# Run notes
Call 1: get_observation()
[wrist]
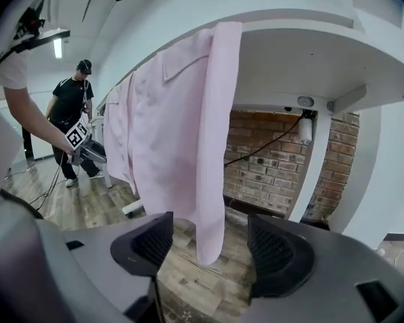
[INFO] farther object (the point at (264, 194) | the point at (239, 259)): the point at (264, 194)
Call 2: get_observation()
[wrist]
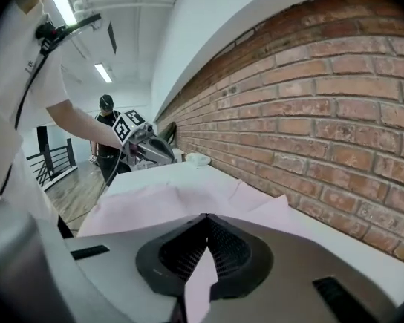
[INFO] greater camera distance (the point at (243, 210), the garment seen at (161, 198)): the garment seen at (161, 198)
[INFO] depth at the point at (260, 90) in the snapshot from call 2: 13.6 inches
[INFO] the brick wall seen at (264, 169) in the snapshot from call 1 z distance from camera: 26.2 inches
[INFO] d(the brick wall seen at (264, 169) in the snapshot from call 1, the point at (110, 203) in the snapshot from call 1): 48.7 inches
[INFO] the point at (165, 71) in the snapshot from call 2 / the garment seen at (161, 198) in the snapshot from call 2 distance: 56.8 inches
